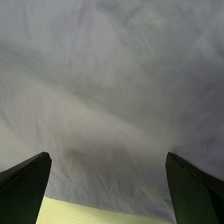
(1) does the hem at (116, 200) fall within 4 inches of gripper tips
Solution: yes
